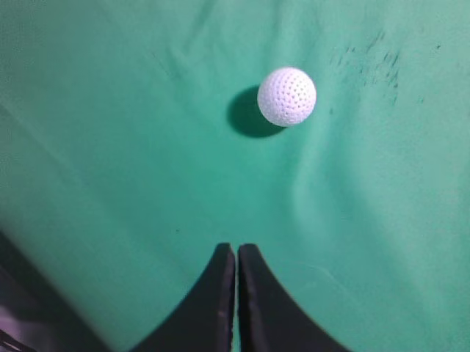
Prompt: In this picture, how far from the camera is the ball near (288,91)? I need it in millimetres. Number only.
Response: 238

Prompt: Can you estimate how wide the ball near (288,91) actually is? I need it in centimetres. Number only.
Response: 4.0

